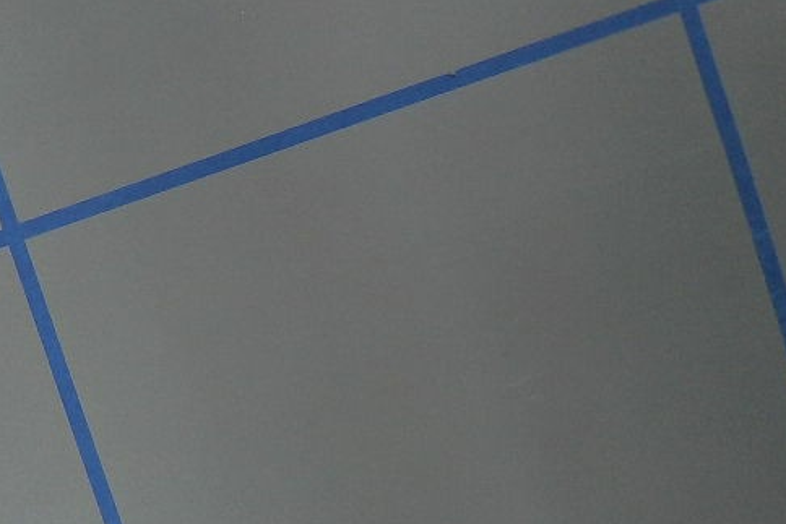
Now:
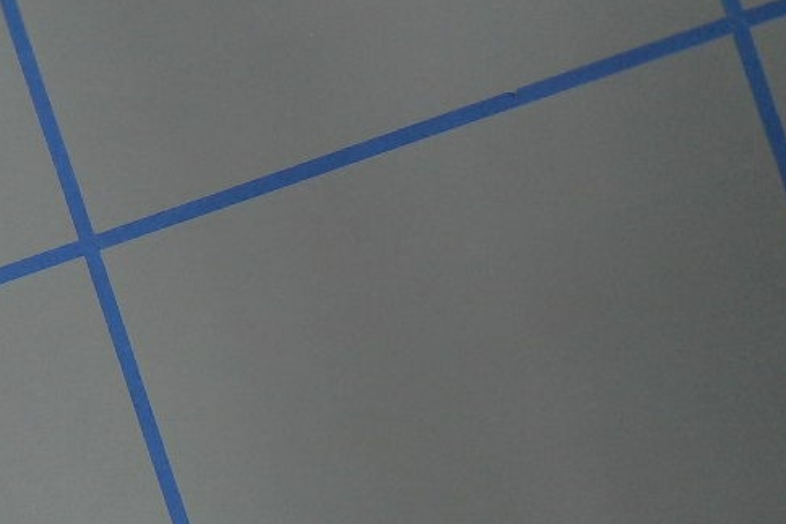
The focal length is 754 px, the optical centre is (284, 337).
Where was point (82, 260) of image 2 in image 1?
[5, 250]
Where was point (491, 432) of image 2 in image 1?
[430, 426]
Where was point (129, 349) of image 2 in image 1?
[56, 343]
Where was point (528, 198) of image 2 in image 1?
[468, 184]
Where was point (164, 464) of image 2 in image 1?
[95, 462]
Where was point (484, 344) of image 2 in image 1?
[423, 336]
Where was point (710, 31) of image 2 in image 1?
[656, 9]
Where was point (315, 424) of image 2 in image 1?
[250, 419]
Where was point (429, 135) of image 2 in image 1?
[365, 118]
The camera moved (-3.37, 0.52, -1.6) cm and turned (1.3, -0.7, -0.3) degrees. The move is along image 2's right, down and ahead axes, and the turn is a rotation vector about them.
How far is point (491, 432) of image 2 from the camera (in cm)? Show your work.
In image 1: (430, 426)
Lens distortion: small
Corrected for the turn = (430, 426) rotated by (-1.3, 0.7, 0.3) degrees = (440, 444)
Disparity in x = 440 - 491 = -51 px
Pixels from centre = 440 - 284 = 156 px
Depth = (focal length × move right - pixels from centre × move ahead) / disparity = (754 × (-3.37) - 156 × (-1.6)) / (-51) = (-2540.98 - (-249.6)) / (-51) = -2291.38 / (-51) = 44.9 cm
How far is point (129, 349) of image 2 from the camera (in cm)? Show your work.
In image 1: (56, 343)
Lens distortion: small
Corrected for the turn = (56, 343) rotated by (-1.3, 0.7, 0.3) degrees = (66, 359)
Disparity in x = 66 - 129 = -63 px
Pixels from centre = 66 - 284 = -218 px
Depth = (focal length × move right - pixels from centre × move ahead) / disparity = (754 × (-3.37) - (-218) × (-1.6)) / (-63) = (-2540.98 - 348.8) / (-63) = -2889.78 / (-63) = 45.9 cm
